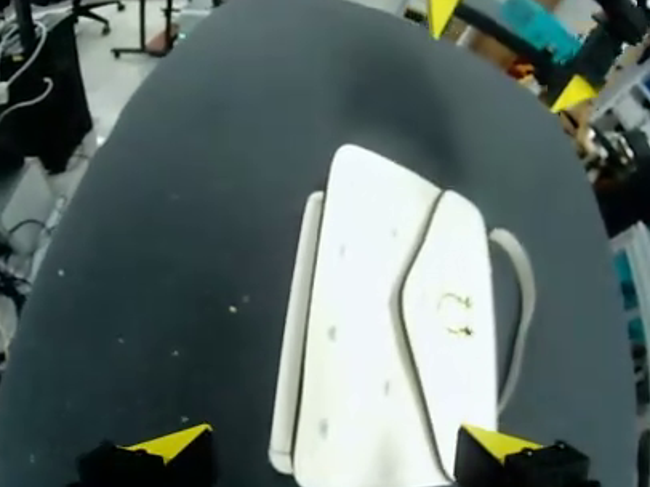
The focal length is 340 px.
Input: If I'm looking through this camera, how far away is the bag at 389,340? [centimeters]
Output: 16.7 centimeters.
Input: Let me know the depth of pixel 117,412. [centimeters]
Output: 15.1 centimeters.
Input: Pixel 244,276 is how far from the camera? [centimeters]
Output: 21.7 centimeters.
Input: What is the true 3D distance from the bag at 389,340 to pixel 208,366? [centimeters]
Output: 10.6 centimeters.
Input: Between pixel 303,109 and pixel 208,366, which is at greater depth?
Output: Pixel 303,109.
